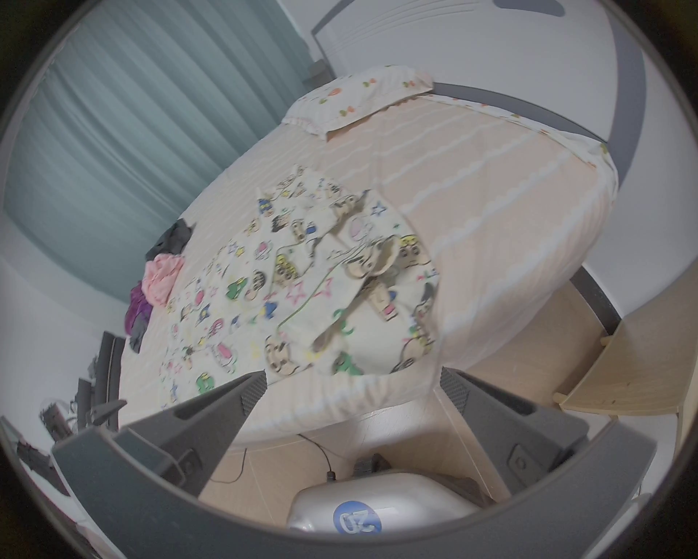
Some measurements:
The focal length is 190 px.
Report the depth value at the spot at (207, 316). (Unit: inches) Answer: About 12.2 in
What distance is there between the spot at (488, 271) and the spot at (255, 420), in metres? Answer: About 0.330 m
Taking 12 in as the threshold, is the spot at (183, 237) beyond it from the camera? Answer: Yes
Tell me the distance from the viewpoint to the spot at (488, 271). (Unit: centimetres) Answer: About 16.6 cm
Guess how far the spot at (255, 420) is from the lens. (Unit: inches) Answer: About 7.7 in
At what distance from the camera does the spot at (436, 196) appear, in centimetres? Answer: About 22.6 cm
